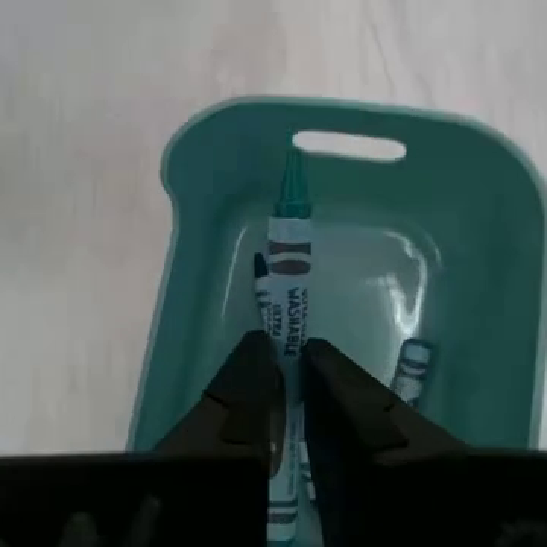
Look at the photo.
Query: Along the direction of approach, how far does the basket near column 192, row 198 lie ahead of the tips? Reply in plain English.
Result: 0.061 meters from the fingertips.
Query: Give the fingertip-relative position of the teal crayon near column 286, row 266, gripper frame. Reply in plain English.
Result: Roughly 0.002 meters to the left, 0.023 meters up and 0.004 meters back.
Query: which direction should the robot hand go, and how much, to face the basket near column 192, row 198 straight on
Reply in plain English.
Result: Translate 0.028 meters to the left and 0.024 meters up.
